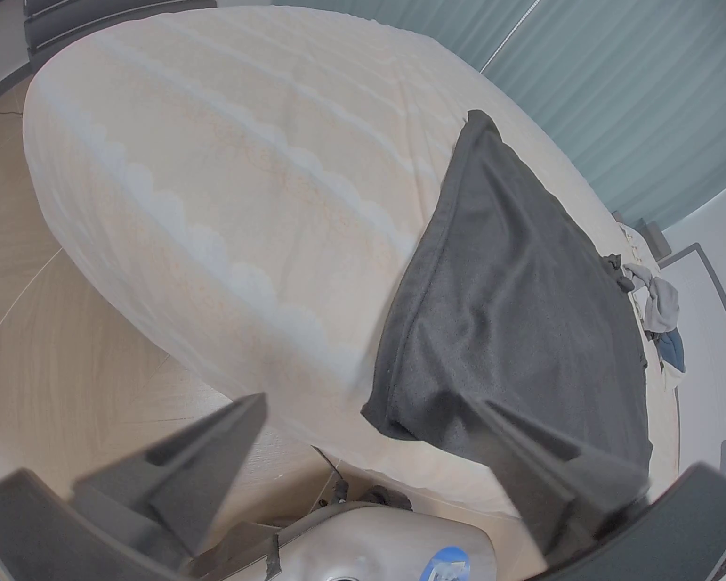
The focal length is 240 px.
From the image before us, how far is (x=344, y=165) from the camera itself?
0.475 feet

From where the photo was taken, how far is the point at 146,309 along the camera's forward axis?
0.118 m

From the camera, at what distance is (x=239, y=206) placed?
106mm

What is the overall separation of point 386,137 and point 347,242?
0.398ft

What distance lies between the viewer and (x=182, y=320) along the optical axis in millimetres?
108

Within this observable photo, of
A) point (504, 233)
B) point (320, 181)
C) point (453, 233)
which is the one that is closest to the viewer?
point (320, 181)

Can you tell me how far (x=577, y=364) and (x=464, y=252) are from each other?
15.6 cm

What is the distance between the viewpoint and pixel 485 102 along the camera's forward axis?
1.469 feet

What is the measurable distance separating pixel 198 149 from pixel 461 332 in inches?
7.05

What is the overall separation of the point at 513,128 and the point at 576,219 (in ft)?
0.864

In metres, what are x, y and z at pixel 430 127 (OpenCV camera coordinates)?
(0.074, -0.176, 0.228)

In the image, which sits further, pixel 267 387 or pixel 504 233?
pixel 504 233

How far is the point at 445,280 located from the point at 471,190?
110 millimetres

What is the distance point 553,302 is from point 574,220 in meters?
0.325

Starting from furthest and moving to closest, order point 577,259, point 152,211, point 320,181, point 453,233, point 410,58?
point 410,58 → point 577,259 → point 453,233 → point 320,181 → point 152,211

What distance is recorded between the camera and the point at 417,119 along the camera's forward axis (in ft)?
0.710

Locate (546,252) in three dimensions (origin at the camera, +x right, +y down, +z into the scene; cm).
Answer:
(19.3, -3.7, 21.7)

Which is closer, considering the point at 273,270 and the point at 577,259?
the point at 273,270

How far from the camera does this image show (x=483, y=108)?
1.298ft

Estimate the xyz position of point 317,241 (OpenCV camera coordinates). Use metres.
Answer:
(-0.022, -0.024, 0.117)

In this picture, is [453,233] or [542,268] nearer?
[453,233]

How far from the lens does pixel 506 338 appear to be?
0.147m

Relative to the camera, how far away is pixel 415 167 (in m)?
0.179
